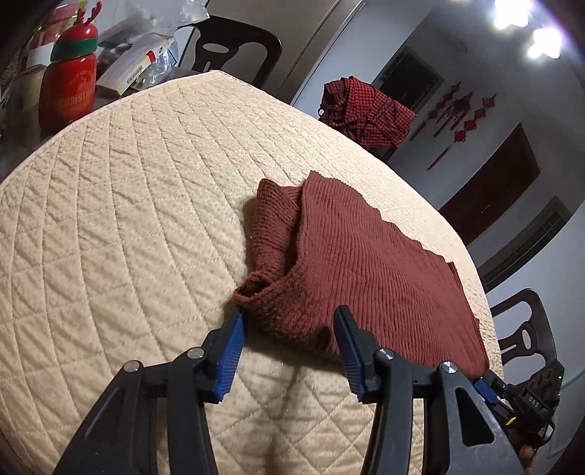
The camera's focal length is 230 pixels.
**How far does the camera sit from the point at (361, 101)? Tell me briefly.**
From the viewpoint of this photo, the point at (361, 101) is 77.9 cm away.

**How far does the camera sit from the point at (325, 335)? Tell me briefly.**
From the viewpoint of this photo, the point at (325, 335) is 12.1 cm away.

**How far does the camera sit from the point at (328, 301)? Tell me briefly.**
From the viewpoint of this photo, the point at (328, 301) is 13.5 cm away.

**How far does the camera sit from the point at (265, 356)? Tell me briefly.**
From the viewpoint of this photo, the point at (265, 356) is 10.9 cm away.

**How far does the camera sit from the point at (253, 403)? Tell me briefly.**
From the viewpoint of this photo, the point at (253, 403) is 9.0 cm away.

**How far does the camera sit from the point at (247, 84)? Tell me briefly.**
From the viewpoint of this photo, the point at (247, 84) is 41.0 cm away.

